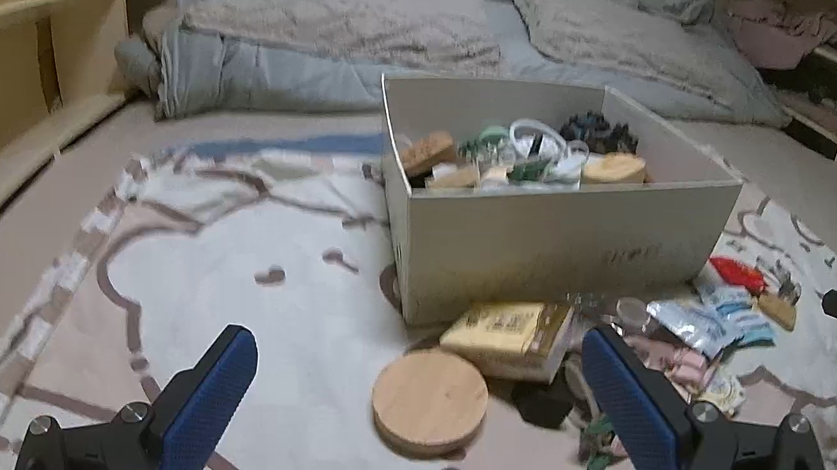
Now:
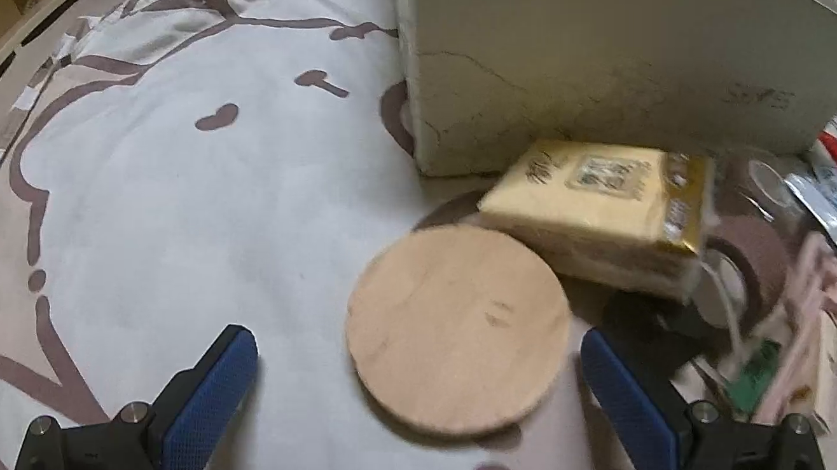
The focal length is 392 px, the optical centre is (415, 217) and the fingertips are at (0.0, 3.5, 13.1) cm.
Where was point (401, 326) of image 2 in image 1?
[401, 398]
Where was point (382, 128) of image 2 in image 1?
[382, 295]
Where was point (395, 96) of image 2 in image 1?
[388, 273]
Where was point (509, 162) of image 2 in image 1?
[457, 315]
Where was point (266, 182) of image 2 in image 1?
[314, 326]
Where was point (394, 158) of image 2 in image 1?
[390, 314]
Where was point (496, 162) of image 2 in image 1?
[450, 315]
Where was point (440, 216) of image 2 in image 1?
[419, 346]
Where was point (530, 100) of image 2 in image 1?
[471, 281]
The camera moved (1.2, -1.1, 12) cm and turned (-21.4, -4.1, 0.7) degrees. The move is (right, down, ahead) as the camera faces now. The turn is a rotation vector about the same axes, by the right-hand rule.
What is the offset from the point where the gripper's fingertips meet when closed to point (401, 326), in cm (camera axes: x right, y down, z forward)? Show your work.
Same point in image 1: (401, 398)
Lens distortion: too large to triangulate
Depth by eye ≈ 10.9 cm
Right of the camera = (x - centre x) × depth / focal length = (401 - 415) × 10.9 / 392 = -0.4 cm
Down from the camera = (y - centre y) × depth / focal length = (326 - 217) × 10.9 / 392 = 3.0 cm
Offset = (right, down, depth) - fingertips = (-0.4, 3.0, 10.9) - (0.0, 3.5, 13.1) = (-0.4, -0.5, -2.2) cm
Is that point where the fingertips would close? yes
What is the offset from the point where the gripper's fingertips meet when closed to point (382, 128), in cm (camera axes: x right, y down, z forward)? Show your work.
Same point in image 1: (382, 295)
Lens distortion: small
Corrected for the turn = (382, 295) rotated by (21.4, 4.1, -0.7) degrees = (411, 147)
Disparity in x = 411 - 382 = 29 px
Pixels from centre = 411 - 415 = -4 px
Depth = (focal length × move right - pixels from centre × move ahead) / disparity = (392 × 1.2 - (-4) × 12) / 29 = (470.4 - (-48)) / 29 = 518.4 / 29 = 17.9 cm
Right of the camera = (x - centre x) × depth / focal length = (382 - 415) × 17.9 / 392 = -1.5 cm
Down from the camera = (y - centre y) × depth / focal length = (128 - 217) × 17.9 / 392 = -4.1 cm
Offset = (right, down, depth) - fingertips = (-1.5, -4.1, 17.9) - (0.0, 3.5, 13.1) = (-1.5, -7.6, 4.8) cm
Is that point where the fingertips would close? no
